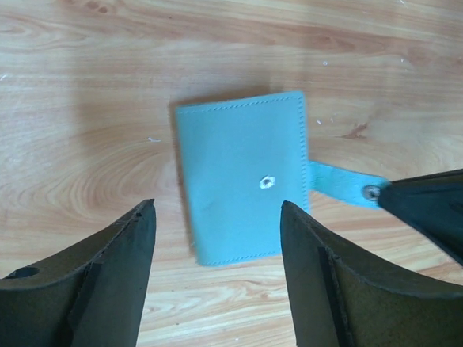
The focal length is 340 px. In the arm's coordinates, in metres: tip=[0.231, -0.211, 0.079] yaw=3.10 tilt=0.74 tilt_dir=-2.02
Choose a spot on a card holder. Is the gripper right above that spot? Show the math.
Card holder: pixel (248, 168)
Going straight down, the gripper lands at: (180, 172)
Gap right in the image ~ 0.039 m
Gap up in the image ~ 0.003 m
Image right, in the arm's axes = (cos(yaw), sin(yaw)) = (cos(3.10), sin(3.10)) = (-0.999, 0.042)
Image up, in the arm's axes = (-sin(yaw), cos(yaw)) = (-0.042, -0.999)
Move = gap right * image right + gap up * image up = 0.039 * (-0.999, 0.042) + 0.003 * (-0.042, -0.999) = (-0.039, -0.001) m
Target = tip + move = (0.231, -0.211) + (-0.039, -0.001) = (0.192, -0.212) m
Distance to move = sqrt((-0.039)**2 + (-0.001)**2) = 0.039 m
Lined up (within 0.02 m)? 0.039 >= 0.02, so no
